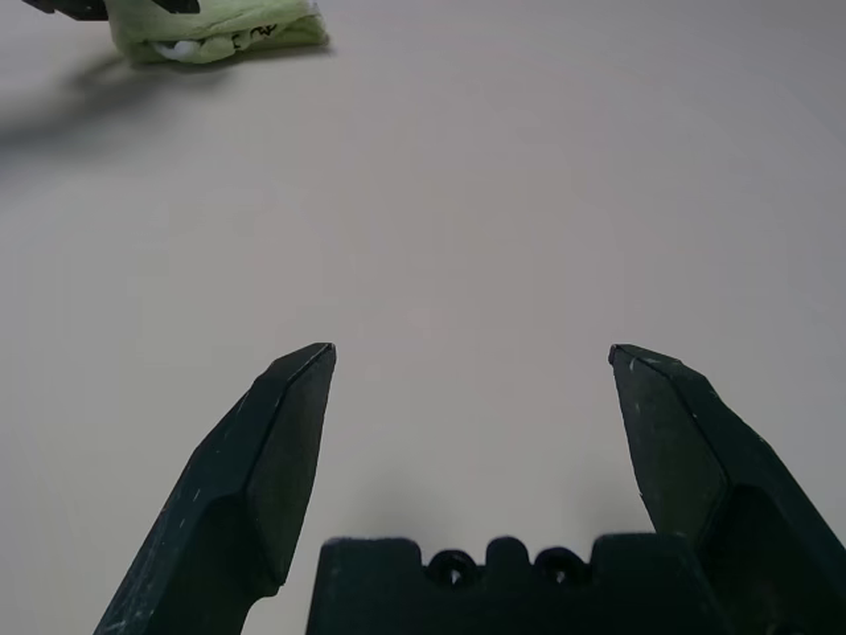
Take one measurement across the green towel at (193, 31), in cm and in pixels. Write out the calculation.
True size ≈ 16.4 cm
Endpoints: (113, 31), (325, 31)
Size in the image = 325 − 113 = 212 px
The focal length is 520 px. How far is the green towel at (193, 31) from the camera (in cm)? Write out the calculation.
Distance from the camera = focal length × true size ÷ size in the image = 520 × 16.4 ÷ 212 = 40.2 cm
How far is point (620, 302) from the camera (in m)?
0.270
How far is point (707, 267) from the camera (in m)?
0.300
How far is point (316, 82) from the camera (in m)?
0.397
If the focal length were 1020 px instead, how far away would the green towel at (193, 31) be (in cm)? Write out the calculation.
Distance from the camera = focal length × true size ÷ size in the image = 1020 × 16.4 ÷ 212 = 78.9 cm
